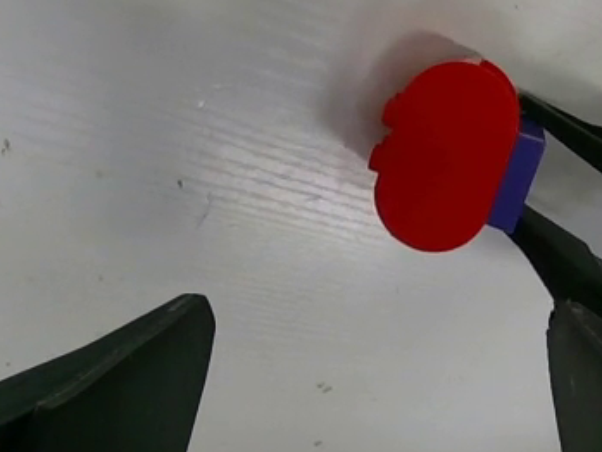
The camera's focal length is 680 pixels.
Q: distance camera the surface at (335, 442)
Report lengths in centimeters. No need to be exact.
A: 34 centimeters.
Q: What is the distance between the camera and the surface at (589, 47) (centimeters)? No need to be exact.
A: 25 centimeters.
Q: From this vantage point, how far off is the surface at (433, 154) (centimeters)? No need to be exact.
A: 22 centimeters.
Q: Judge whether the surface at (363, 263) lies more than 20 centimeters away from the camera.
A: Yep.
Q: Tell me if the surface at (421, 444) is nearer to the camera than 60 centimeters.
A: Yep.
